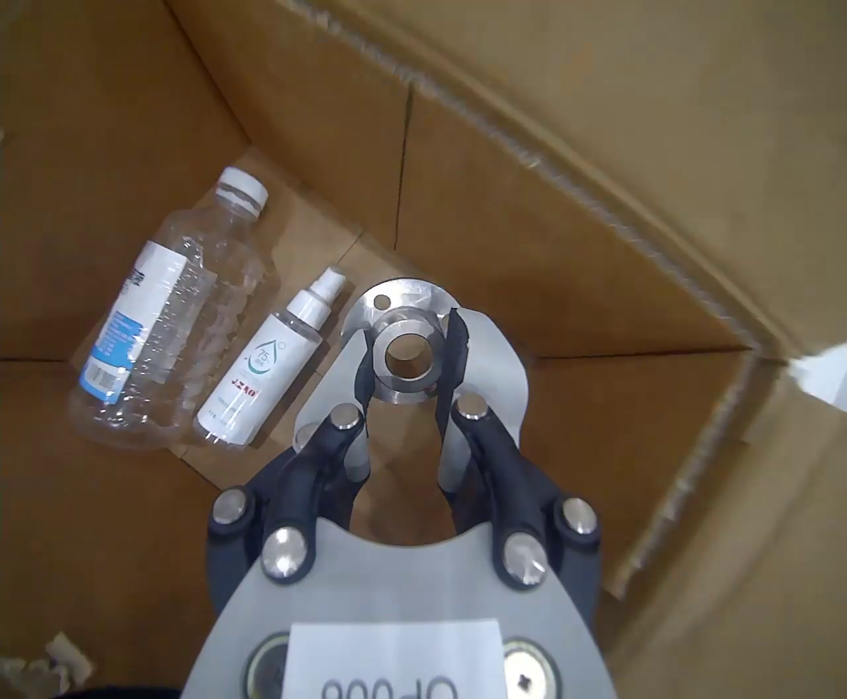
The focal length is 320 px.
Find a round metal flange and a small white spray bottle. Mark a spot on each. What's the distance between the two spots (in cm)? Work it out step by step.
Round metal flange: at (392, 309), depth ≈ 12.9 cm
Small white spray bottle: at (280, 348), depth ≈ 20.0 cm
Offset across the image ≈ 7.7 cm
Depth offset = 20.0 - 12.9 = 7.1 cm
Straight-line distance = sqrt(offset across the image^2 + depth offset^2) = sqrt(7.7^2 + 7.1^2) = 10.5 cm
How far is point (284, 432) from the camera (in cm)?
22.9
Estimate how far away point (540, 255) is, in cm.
12.3
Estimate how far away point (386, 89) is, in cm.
9.9
